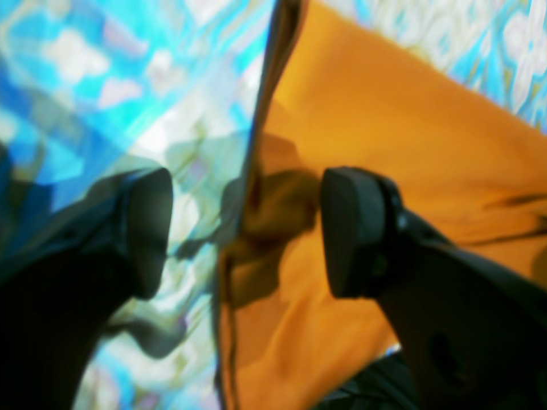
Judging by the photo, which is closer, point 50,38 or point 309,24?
point 50,38

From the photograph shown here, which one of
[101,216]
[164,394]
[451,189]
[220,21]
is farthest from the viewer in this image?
[451,189]

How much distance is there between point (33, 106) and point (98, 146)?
20 mm

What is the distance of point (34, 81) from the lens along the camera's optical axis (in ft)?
0.29

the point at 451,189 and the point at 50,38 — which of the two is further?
the point at 451,189

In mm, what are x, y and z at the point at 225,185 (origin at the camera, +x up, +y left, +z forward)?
(8, 20, 128)

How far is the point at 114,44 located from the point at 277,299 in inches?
4.55

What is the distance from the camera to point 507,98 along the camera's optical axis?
231 millimetres

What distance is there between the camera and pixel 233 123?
0.12 m

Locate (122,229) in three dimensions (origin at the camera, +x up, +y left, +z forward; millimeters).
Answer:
(-6, 37, 74)

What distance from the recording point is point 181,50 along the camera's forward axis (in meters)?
0.11

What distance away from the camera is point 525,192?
230mm

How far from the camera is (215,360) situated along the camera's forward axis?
143 millimetres

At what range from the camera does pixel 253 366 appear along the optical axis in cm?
15.1

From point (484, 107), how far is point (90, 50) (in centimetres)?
21.2

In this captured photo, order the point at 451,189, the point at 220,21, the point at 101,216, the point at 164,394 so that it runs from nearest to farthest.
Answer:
the point at 101,216, the point at 220,21, the point at 164,394, the point at 451,189

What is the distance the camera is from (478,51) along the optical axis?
0.20 meters

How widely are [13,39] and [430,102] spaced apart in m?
0.18

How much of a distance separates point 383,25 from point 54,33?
0.14 m

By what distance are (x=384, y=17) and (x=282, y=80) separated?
6.8cm

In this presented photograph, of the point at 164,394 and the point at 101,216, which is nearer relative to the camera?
the point at 101,216

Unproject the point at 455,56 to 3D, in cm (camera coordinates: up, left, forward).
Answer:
(8.8, -10.7, 18.8)

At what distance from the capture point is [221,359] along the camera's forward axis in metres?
0.14
